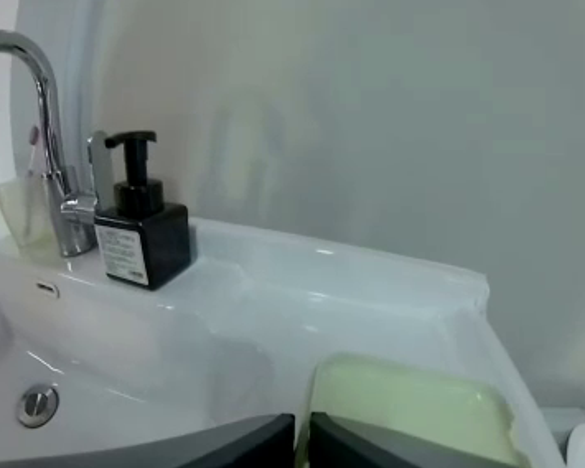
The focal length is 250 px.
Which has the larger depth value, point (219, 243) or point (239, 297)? point (219, 243)
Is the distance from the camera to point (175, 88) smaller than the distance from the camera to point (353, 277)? No
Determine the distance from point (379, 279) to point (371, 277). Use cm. 0.9
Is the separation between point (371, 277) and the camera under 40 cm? Yes
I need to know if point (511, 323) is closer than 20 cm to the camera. No
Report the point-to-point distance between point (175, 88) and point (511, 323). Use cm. 77.1
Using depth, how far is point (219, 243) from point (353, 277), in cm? 15.7
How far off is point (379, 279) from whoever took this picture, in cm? 26.0
